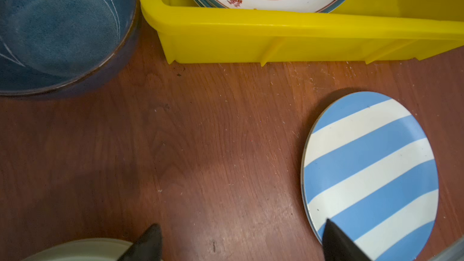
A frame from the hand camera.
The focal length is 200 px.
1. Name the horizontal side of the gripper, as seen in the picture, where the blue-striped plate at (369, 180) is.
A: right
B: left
A
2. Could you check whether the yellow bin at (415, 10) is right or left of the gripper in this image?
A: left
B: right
B
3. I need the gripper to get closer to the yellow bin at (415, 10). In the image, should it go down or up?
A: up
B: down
A
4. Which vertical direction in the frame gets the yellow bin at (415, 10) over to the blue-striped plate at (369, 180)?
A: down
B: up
A
